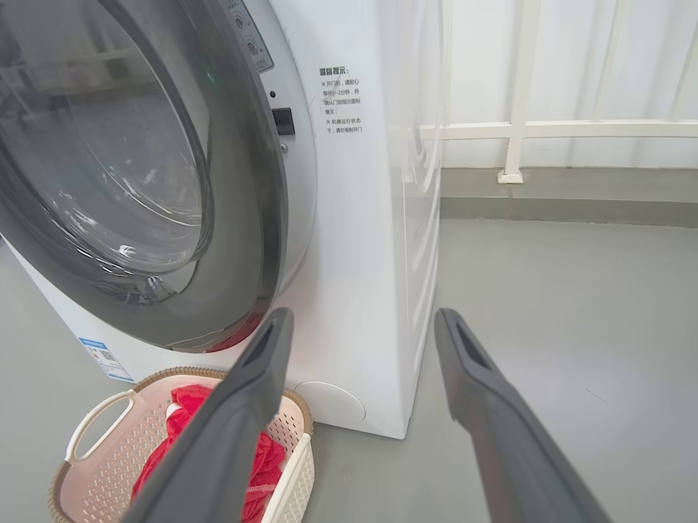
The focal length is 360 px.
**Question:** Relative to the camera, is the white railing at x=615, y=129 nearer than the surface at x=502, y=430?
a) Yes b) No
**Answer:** b) No

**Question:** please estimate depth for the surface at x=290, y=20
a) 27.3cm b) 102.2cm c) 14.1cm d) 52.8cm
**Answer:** a) 27.3cm

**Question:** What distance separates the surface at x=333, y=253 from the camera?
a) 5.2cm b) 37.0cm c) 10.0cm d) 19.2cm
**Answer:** b) 37.0cm

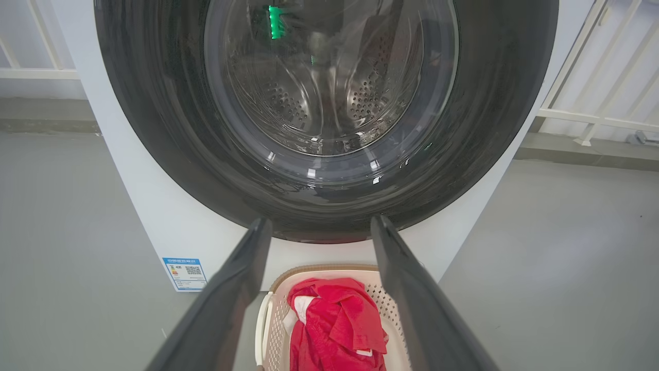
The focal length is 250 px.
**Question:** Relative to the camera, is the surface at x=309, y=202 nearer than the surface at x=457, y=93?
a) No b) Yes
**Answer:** a) No

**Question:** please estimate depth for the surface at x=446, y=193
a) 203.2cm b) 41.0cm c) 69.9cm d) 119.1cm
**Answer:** b) 41.0cm

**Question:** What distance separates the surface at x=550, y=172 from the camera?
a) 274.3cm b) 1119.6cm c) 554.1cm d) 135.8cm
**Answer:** d) 135.8cm

